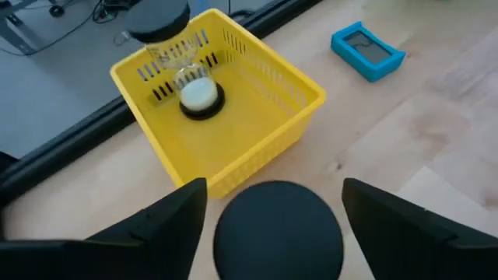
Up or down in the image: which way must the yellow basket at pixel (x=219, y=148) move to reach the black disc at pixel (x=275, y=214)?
Down
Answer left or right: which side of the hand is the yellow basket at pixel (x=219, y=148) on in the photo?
Left
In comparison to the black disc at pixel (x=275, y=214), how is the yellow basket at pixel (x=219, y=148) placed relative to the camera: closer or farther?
Farther
